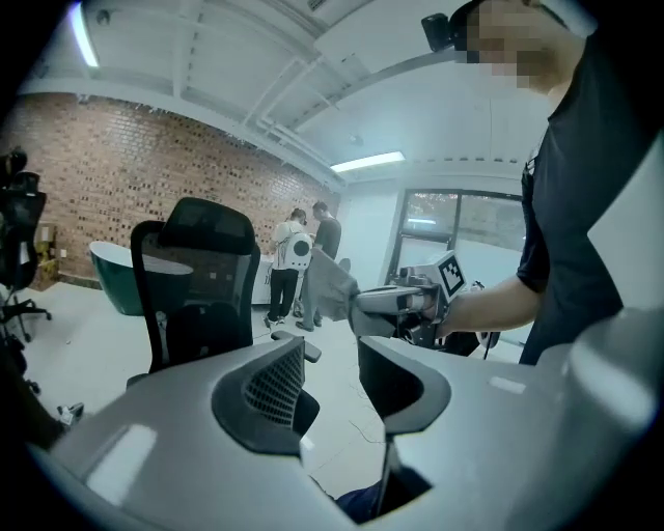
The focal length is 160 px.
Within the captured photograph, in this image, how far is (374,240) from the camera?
270.0 centimetres

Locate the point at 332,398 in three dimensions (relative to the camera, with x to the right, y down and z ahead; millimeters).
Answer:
(10, 1097, 1043)

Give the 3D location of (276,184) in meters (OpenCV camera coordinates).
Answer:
(-0.904, -1.325, 2.344)

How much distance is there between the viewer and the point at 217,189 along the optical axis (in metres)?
1.757

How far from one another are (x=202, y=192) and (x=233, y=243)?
191.5 cm

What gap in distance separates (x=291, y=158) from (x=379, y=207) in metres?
1.769

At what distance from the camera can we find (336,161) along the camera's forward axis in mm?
2547

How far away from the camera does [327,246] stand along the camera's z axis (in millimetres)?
1817

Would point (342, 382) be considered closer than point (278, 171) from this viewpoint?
Yes

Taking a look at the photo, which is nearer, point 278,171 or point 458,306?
point 458,306

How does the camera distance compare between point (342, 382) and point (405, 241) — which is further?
point (405, 241)

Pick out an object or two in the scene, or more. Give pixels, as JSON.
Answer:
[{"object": "cloth", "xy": [326, 290]}]

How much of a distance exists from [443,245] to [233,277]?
2.747m

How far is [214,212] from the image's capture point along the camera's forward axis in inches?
18.72

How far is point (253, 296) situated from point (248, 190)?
1.569 metres

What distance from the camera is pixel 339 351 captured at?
1754 mm

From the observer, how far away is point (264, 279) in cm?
210.9

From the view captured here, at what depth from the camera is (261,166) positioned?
2098mm
